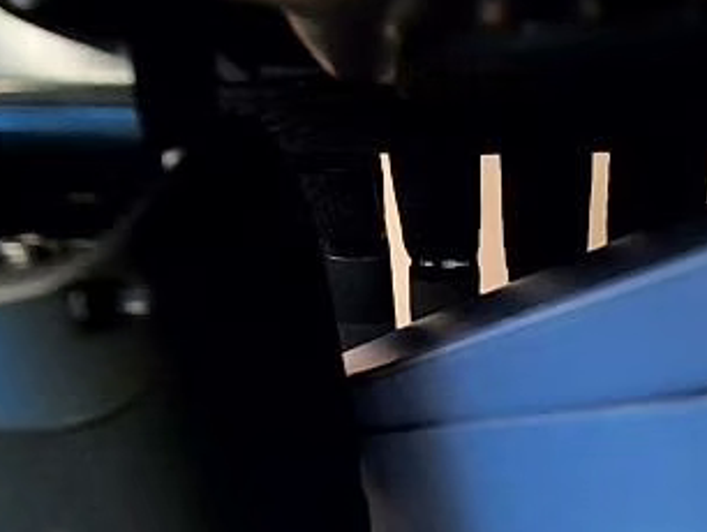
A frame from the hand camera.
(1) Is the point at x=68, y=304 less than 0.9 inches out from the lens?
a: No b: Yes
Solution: a
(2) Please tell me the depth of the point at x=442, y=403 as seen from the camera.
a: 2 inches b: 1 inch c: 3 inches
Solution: c
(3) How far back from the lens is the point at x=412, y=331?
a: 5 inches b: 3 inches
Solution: b
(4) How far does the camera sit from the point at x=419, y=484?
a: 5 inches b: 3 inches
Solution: b
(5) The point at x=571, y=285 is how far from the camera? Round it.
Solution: 2 inches
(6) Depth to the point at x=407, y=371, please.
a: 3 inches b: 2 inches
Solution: a
